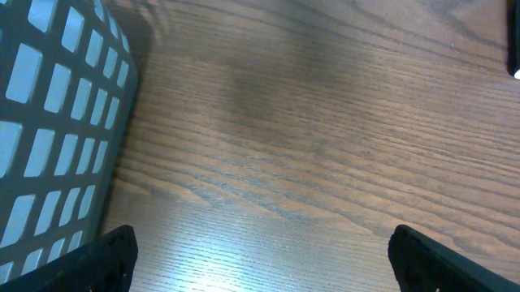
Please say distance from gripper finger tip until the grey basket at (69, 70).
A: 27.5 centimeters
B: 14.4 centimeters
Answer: B
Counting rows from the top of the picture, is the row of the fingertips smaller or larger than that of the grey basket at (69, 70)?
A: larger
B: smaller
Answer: A
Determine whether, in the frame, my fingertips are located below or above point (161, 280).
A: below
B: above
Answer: B
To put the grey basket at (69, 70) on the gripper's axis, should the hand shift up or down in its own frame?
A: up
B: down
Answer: A
